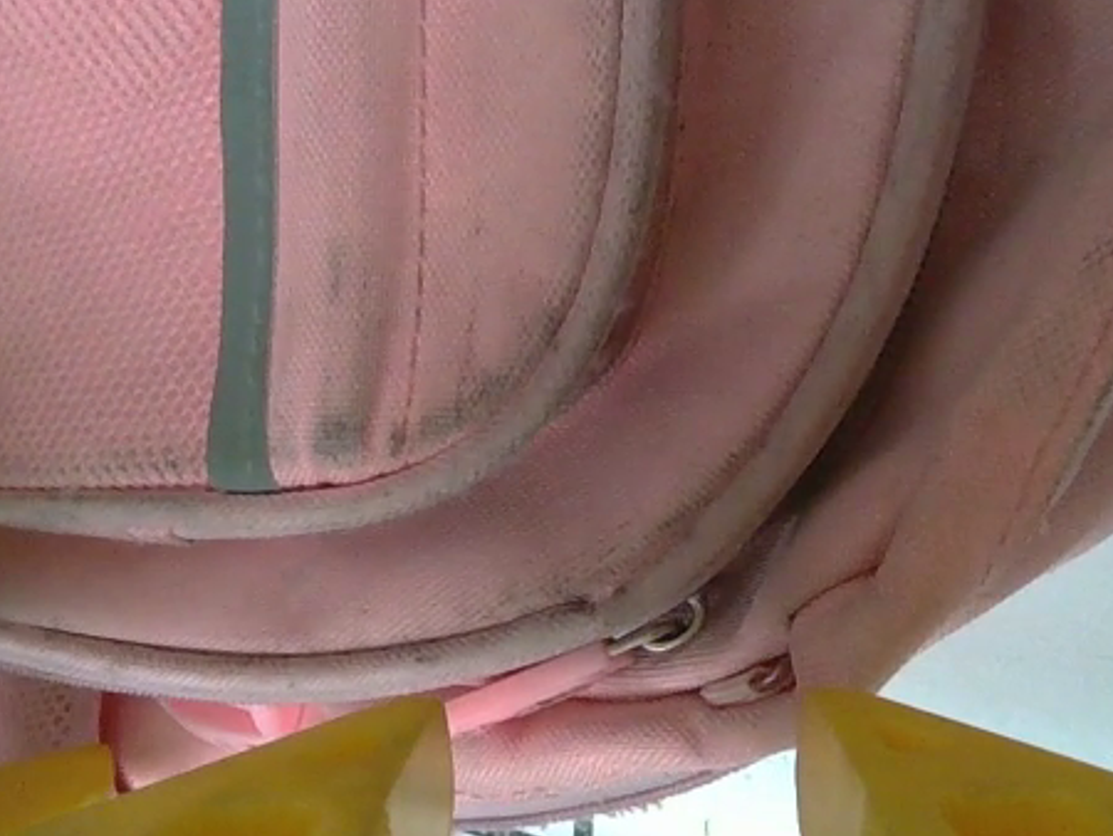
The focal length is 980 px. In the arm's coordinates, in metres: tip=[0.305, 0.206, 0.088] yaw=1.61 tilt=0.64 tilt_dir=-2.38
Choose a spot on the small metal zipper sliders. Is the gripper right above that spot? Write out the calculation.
Small metal zipper sliders: pixel (661, 631)
Spot straight below the gripper: (713, 675)
Gap right in the picture ≈ -0.005 m
Gap up in the picture ≈ 0.005 m
Picture right, in the arm's axes = (cos(yaw), sin(yaw)) = (cos(1.61), sin(1.61)) = (-0.039, 0.999)
Picture up, in the arm's axes = (-sin(yaw), cos(yaw)) = (-0.999, -0.039)
Move = gap right × picture right + gap up × picture up = -0.005 × (-0.039, 0.999) + 0.005 × (-0.999, -0.039) = (-0.005, -0.005) m
Target = tip + move = (0.305, 0.206) + (-0.005, -0.005) = (0.300, 0.201) m
Length of the move = √((-0.005)² + (-0.005)²) = 0.007 m
Lined up (within 0.02 m)? 0.007 < 0.02, so yes
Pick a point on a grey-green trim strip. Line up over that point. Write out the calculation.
Grey-green trim strip: pixel (248, 129)
Spot straight below the gripper: (713, 675)
Gap right in the picture ≈ -0.045 m
Gap up in the picture ≈ 0.065 m
Picture right, in the arm's axes = (cos(yaw), sin(yaw)) = (cos(1.61), sin(1.61)) = (-0.039, 0.999)
Picture up, in the arm's axes = (-sin(yaw), cos(yaw)) = (-0.999, -0.039)
Move = gap right × picture right + gap up × picture up = -0.045 × (-0.039, 0.999) + 0.065 × (-0.999, -0.039) = (-0.063, -0.047) m
Target = tip + move = (0.305, 0.206) + (-0.063, -0.047) = (0.242, 0.159) m
Length of the move = √((-0.063)² + (-0.047)²) = 0.079 m
Lined up to begin with (within 0.02 m)? 0.079 ≥ 0.02, so no
